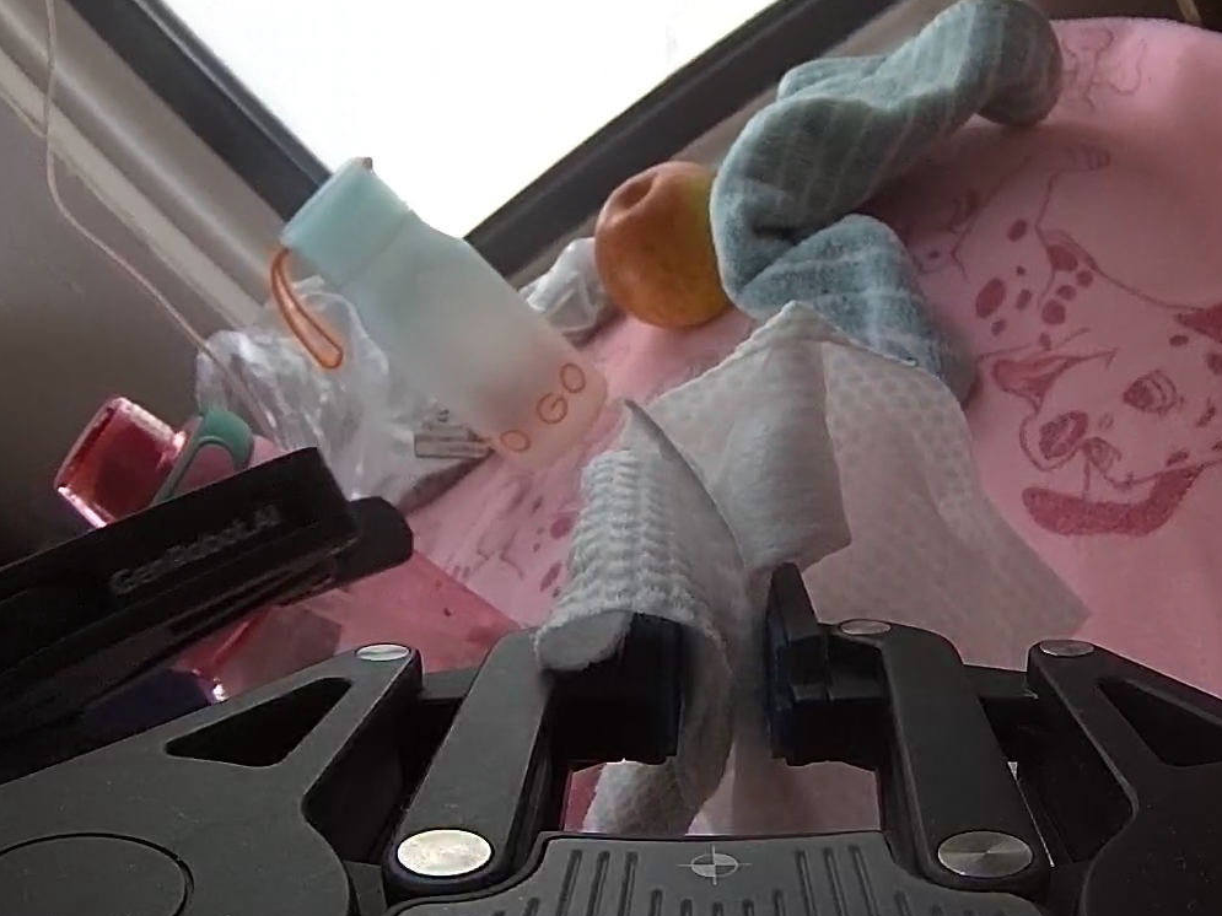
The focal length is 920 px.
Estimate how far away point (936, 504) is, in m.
0.129
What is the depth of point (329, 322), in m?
0.382
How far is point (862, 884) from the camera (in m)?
0.056
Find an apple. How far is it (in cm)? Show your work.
Location: (653, 229)
Edge pixels: (648, 170), (668, 328)
Size in pixels = √((668 - 648)² + (328 - 170)²) = 159 px
True size ≈ 7.1 cm
Depth = focal length × true size / size in pixels = 920 × 7.1 / 159 = 41.1 cm
